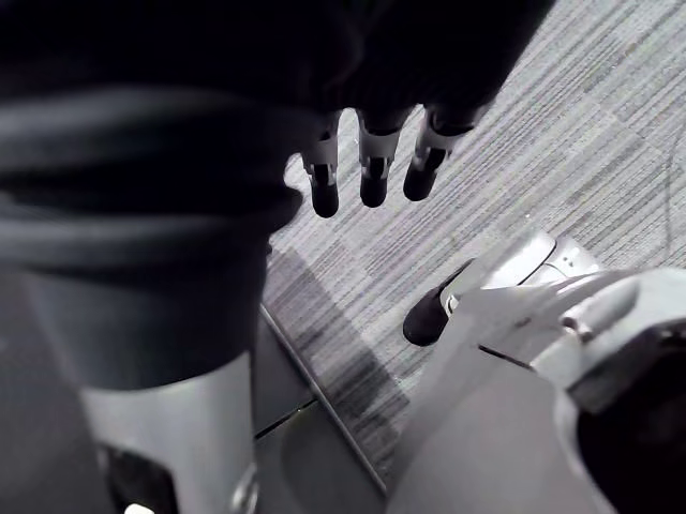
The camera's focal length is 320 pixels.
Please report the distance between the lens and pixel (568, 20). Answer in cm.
51.4 centimeters

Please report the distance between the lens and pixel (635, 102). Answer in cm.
48.4 centimeters

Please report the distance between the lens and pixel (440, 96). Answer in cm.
7.5 centimeters

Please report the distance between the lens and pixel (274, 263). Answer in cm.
67.2 centimeters

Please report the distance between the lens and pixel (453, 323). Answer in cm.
24.3 centimeters

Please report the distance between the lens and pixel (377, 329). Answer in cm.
59.6 centimeters

